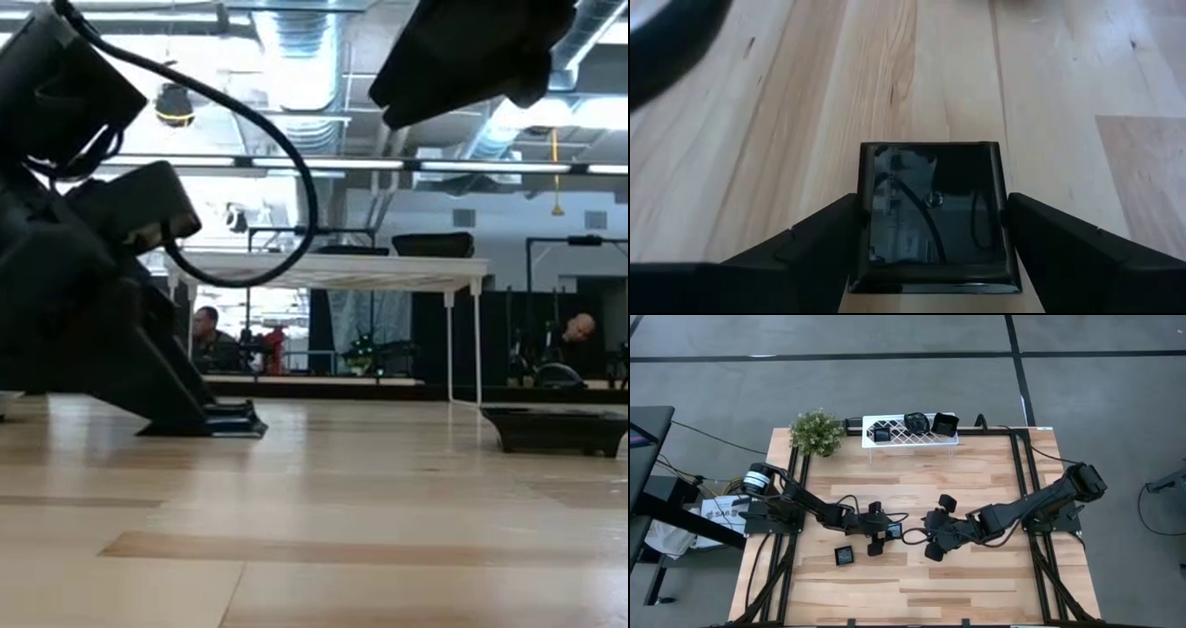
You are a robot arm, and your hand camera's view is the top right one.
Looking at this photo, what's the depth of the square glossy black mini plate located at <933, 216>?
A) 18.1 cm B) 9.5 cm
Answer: B
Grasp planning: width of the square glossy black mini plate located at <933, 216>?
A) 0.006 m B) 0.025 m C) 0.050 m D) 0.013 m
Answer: C
